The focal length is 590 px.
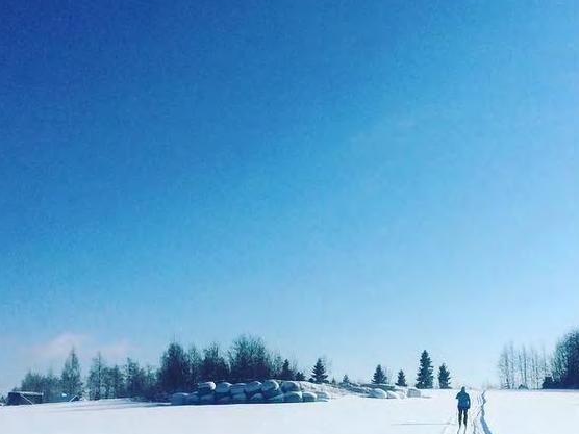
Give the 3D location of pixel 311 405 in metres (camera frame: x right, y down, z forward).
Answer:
(1.55, 13.34, 40.36)

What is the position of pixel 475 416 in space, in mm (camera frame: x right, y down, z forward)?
(9542, 10346, 28723)

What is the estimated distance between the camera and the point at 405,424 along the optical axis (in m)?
24.3

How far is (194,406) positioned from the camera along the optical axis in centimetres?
4422

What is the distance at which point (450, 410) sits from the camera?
114 ft

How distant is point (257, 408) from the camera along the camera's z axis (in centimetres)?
3836

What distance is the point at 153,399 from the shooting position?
60343mm

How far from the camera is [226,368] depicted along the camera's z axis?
73.3 metres

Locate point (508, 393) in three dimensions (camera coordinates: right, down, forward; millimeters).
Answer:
(24716, 20100, 62882)

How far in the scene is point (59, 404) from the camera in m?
60.9

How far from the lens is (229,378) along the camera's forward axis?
71.6 m

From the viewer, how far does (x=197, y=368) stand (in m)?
76.8
